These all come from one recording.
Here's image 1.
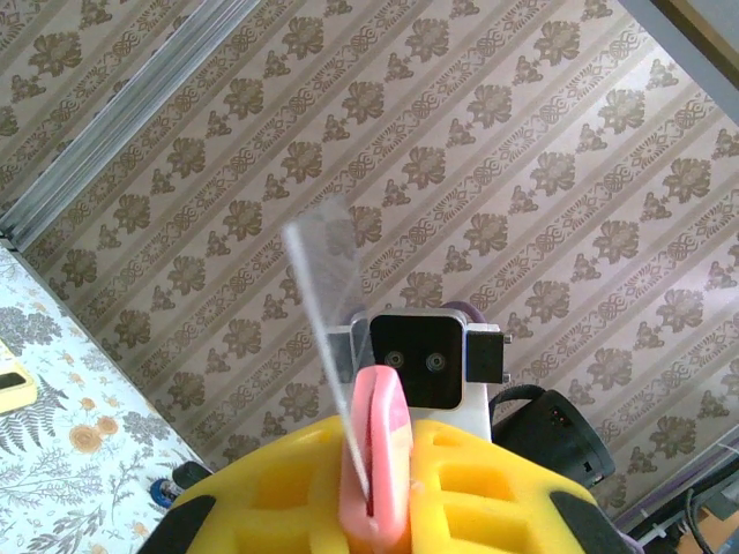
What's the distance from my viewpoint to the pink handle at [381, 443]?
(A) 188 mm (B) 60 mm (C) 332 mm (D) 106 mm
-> (B) 60 mm
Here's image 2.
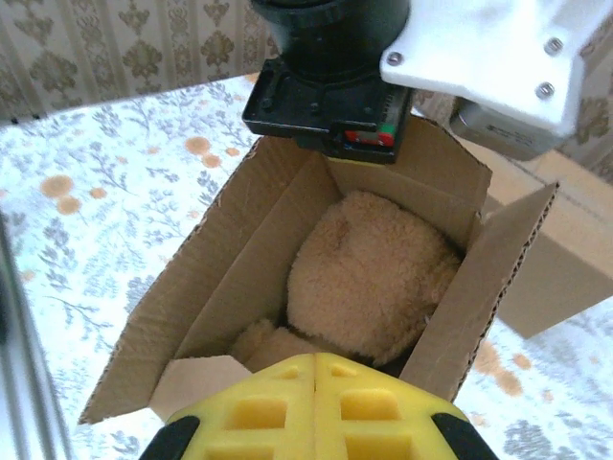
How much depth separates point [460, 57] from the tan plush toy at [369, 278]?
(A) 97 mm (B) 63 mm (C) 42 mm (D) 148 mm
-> (D) 148 mm
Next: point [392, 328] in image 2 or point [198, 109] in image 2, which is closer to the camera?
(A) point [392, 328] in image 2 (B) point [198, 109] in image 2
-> (A) point [392, 328] in image 2
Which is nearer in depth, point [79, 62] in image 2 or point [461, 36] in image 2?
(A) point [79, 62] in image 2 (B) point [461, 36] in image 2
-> (B) point [461, 36] in image 2
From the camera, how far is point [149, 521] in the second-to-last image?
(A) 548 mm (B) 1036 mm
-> (A) 548 mm
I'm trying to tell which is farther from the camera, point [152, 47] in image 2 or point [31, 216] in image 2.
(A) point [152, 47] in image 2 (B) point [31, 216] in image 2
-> (A) point [152, 47] in image 2
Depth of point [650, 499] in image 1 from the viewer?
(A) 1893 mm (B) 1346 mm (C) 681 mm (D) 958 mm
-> (C) 681 mm
